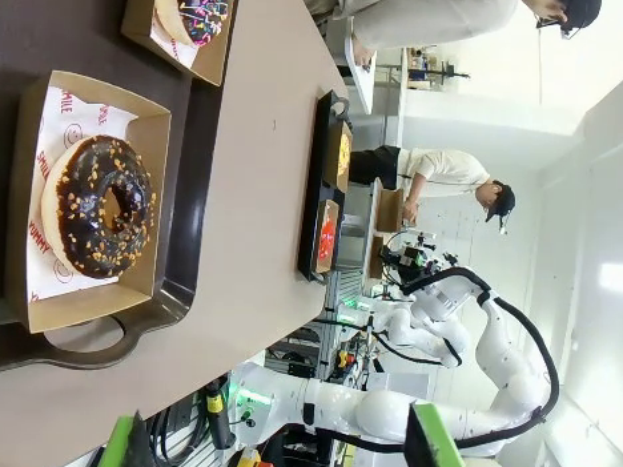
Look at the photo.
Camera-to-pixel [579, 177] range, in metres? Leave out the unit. 3.89
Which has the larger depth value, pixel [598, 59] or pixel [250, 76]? pixel [598, 59]
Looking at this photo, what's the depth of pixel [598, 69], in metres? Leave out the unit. 3.53
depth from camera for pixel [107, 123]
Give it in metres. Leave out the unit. 0.31
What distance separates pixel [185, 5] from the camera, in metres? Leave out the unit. 0.34
